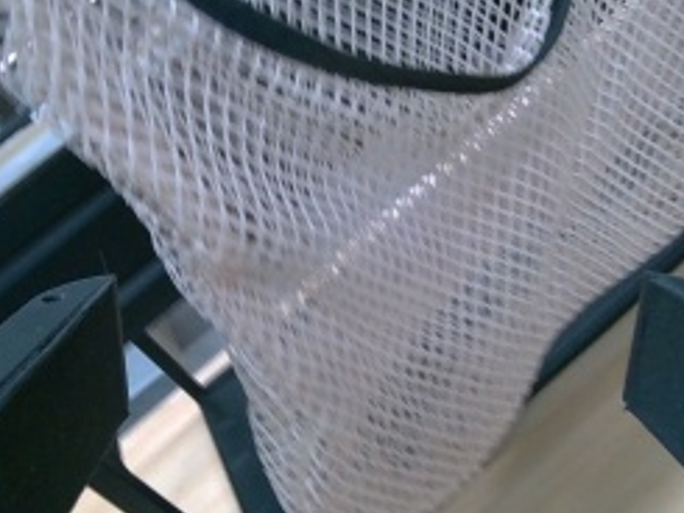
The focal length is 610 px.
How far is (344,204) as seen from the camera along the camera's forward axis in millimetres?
190

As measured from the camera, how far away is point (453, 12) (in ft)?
0.67

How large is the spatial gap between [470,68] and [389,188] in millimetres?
52

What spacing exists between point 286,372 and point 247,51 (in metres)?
0.09

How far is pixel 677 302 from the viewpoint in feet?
0.28

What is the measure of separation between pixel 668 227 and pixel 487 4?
5.47 inches

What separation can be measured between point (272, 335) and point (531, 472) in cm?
16.7

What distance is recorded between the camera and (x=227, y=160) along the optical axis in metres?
0.17

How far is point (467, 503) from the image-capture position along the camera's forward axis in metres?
0.29

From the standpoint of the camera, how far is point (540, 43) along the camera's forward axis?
0.711 feet

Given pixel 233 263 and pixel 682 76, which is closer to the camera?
pixel 233 263

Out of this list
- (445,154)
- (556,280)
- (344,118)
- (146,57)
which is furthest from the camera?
(556,280)

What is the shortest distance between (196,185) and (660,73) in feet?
0.63

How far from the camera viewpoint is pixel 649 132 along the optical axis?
0.25 m

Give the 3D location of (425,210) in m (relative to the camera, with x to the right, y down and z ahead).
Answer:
(0.028, -0.015, 0.206)

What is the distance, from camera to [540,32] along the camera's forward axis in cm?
21.6

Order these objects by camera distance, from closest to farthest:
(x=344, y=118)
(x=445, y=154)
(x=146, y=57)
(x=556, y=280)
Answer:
(x=146, y=57) → (x=344, y=118) → (x=445, y=154) → (x=556, y=280)

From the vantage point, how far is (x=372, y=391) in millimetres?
211

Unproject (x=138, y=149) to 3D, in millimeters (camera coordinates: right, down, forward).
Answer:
(-53, -28, 154)

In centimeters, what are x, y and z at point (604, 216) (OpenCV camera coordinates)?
(10.9, -1.7, 25.8)

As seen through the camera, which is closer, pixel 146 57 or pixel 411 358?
pixel 146 57

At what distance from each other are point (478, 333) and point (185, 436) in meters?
0.28

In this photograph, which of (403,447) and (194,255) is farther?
(403,447)
